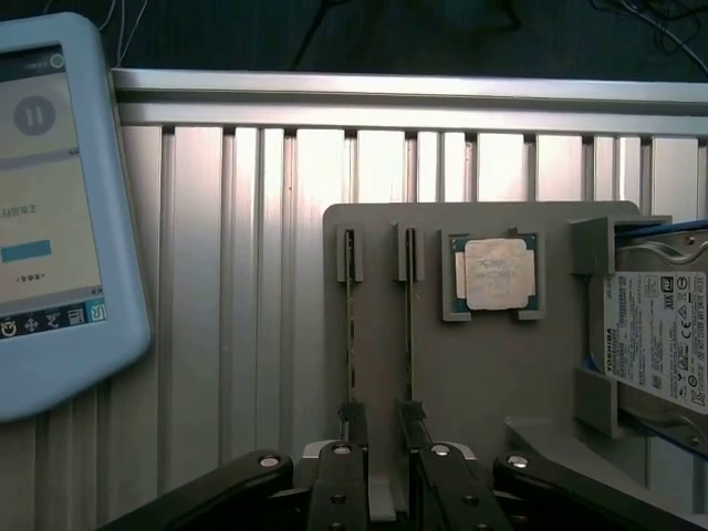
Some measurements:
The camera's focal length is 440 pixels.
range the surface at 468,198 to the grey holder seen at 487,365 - 0.110 m
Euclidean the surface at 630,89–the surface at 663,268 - 0.152 m
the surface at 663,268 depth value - 0.210 m
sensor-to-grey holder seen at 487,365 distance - 0.280 m
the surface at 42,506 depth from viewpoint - 0.282 m
